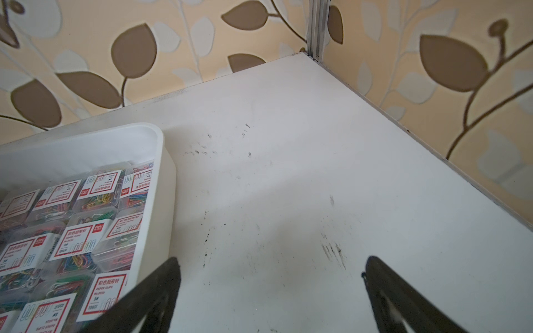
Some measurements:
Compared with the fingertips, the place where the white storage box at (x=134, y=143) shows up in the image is higher.
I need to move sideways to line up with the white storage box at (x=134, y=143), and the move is 208 mm left.
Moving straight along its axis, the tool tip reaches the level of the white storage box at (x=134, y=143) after 199 mm.
